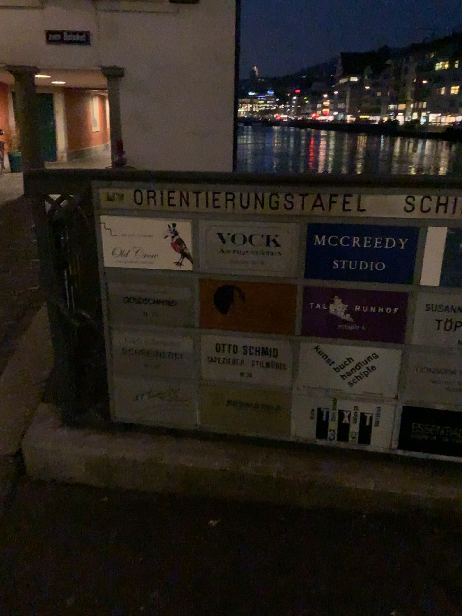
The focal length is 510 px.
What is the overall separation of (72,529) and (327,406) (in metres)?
0.98

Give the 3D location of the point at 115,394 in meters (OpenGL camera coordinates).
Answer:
(-0.44, -0.36, -1.96)

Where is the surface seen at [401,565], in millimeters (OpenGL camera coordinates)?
(527, -810, -1563)

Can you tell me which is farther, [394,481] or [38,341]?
[38,341]

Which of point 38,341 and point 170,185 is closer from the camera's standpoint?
point 170,185

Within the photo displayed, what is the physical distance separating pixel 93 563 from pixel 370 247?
1.32 metres

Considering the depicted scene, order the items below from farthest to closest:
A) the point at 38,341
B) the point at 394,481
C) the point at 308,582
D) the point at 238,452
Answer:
the point at 38,341, the point at 238,452, the point at 394,481, the point at 308,582

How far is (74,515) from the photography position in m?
1.83

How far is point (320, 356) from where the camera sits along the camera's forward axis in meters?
1.73

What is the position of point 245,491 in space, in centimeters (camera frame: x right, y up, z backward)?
(6, -69, -186)

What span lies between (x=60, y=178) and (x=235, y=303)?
76cm

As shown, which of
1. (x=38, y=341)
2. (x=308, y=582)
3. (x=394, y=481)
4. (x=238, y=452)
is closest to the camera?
(x=308, y=582)

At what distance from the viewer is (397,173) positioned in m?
1.53

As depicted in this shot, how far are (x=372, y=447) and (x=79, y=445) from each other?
110 centimetres

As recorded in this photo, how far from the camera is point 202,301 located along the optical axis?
1753 mm

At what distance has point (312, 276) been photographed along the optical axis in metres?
1.65

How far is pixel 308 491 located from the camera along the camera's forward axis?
1.81 metres

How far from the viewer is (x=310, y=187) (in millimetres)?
1562

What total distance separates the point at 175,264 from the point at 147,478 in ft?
2.74

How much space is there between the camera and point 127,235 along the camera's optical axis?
174 centimetres

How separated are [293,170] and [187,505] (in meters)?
1.24

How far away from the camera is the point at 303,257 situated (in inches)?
64.3

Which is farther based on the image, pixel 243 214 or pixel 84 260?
pixel 84 260
